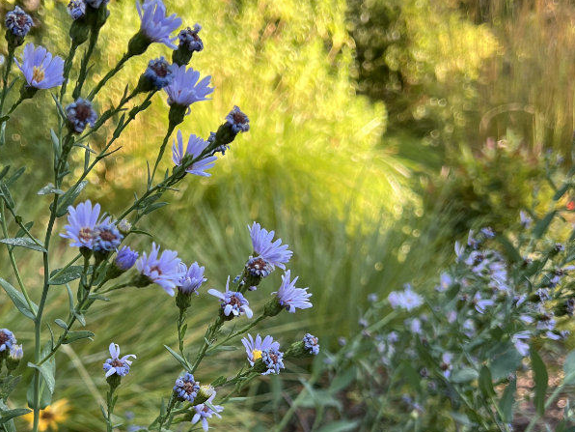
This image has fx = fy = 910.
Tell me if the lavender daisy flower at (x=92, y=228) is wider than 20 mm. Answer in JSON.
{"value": true}
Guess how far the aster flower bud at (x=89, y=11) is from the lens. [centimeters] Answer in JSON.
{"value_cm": 49.9}
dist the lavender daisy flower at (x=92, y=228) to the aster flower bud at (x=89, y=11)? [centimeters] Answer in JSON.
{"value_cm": 12.0}
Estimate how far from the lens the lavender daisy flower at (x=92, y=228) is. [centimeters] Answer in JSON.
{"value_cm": 49.6}
